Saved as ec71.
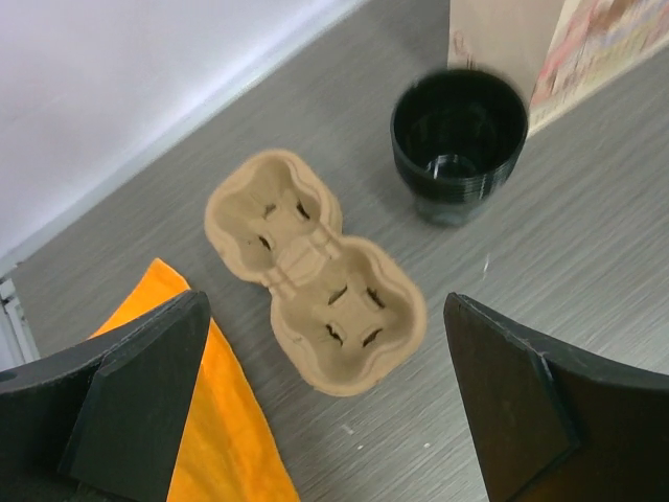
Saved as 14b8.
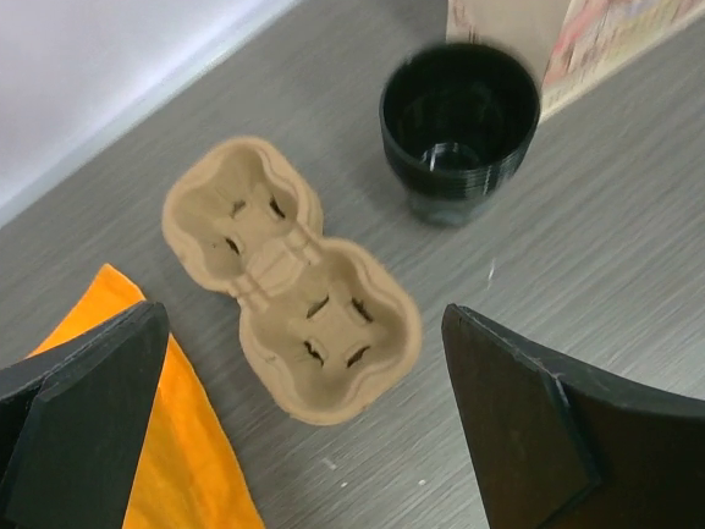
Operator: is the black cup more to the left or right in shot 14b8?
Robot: Right.
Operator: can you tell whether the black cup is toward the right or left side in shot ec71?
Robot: Right.
